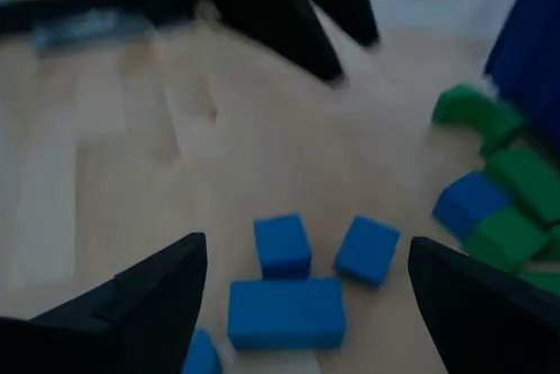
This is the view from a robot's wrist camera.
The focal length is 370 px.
Q: After mirroring the image horizontally, which of the two has the smaller x coordinate, the small green block near (557,283) or the blue rectangular block near (286,312)?
A: The small green block.
Q: In the camera view, does sliding the blue rectangular block near (286,312) toward the small green block near (557,283) mean moving it left or right?
A: Right.
